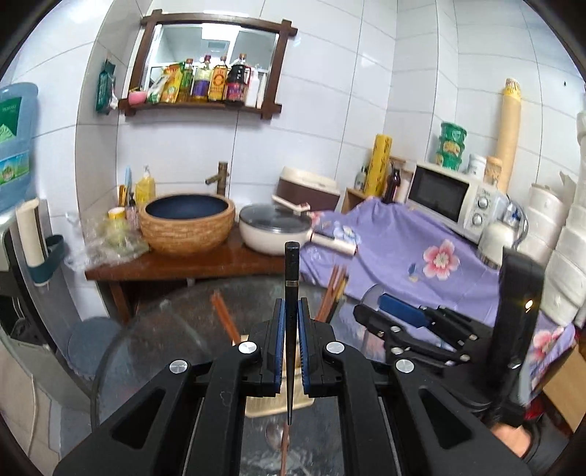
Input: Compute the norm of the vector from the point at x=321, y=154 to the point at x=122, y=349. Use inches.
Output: Estimated: 47.8 in.
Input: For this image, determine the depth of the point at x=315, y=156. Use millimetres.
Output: About 1153 mm from the camera.
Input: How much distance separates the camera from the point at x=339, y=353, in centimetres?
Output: About 7.4 cm.
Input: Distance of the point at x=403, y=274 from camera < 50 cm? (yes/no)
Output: no
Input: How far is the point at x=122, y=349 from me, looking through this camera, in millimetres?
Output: Depth: 349 mm.
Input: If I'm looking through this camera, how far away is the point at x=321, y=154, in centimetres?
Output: 115.9 cm.
